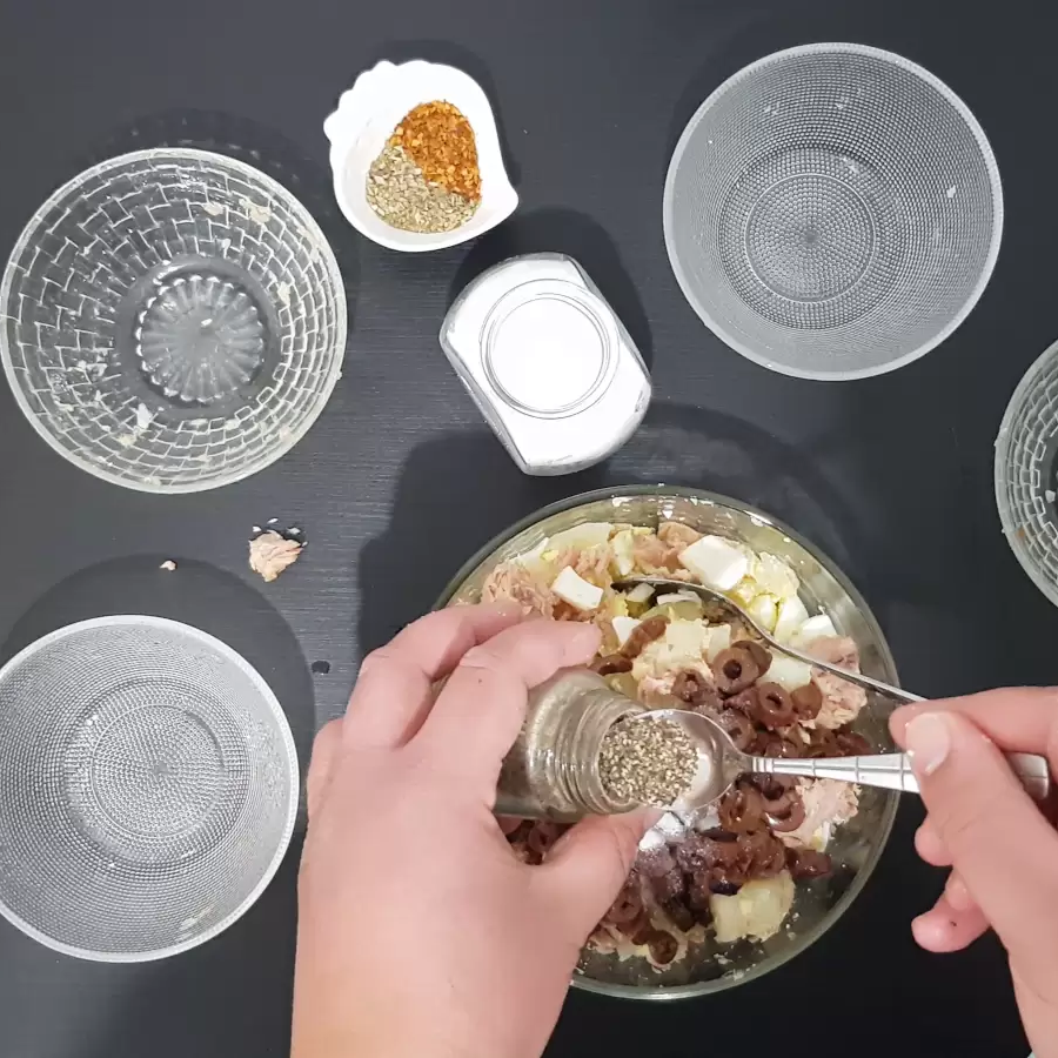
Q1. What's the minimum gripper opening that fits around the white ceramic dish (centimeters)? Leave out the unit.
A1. 7

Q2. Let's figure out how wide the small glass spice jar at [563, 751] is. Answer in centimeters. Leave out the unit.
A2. 4

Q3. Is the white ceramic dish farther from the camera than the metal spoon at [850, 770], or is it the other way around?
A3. white ceramic dish

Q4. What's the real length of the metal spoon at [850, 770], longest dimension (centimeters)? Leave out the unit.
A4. 14

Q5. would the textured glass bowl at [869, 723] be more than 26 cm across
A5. nope

